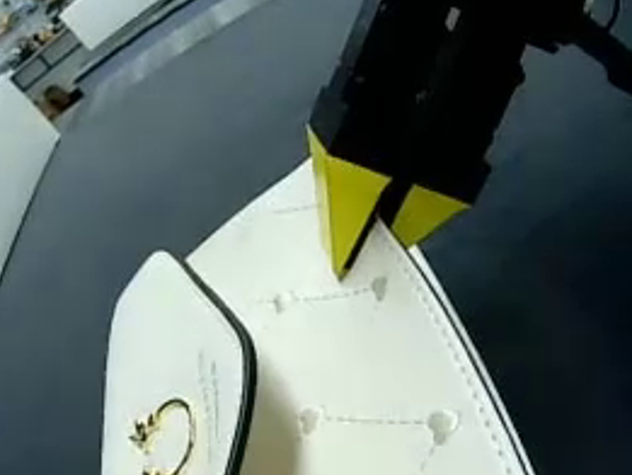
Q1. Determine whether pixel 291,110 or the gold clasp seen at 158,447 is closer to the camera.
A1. The gold clasp seen at 158,447.

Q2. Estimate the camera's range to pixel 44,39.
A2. 4848 millimeters.

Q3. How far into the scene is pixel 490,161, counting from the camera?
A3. 260 millimeters.

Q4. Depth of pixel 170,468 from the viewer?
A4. 134 millimeters.

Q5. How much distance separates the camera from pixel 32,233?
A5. 514 millimeters.

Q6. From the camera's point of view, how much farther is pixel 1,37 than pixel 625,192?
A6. 4551 millimeters.

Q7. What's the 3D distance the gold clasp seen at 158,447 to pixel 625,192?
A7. 222 millimeters.

